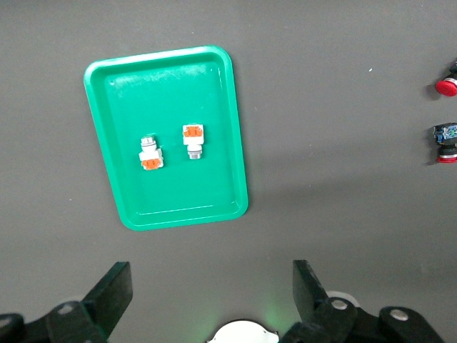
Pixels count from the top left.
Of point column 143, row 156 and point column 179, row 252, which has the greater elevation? point column 143, row 156
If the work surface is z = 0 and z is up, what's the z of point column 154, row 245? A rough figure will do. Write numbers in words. zero millimetres
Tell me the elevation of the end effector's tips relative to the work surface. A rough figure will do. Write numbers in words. four hundred seven millimetres
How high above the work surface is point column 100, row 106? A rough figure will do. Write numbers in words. twenty-one millimetres
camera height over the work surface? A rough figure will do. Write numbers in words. five hundred forty-six millimetres
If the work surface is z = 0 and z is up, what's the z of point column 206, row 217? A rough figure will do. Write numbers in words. twenty-seven millimetres
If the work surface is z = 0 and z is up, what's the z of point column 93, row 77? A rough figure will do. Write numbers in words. twenty-three millimetres
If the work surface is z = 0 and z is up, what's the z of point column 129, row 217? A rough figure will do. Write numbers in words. twenty-three millimetres
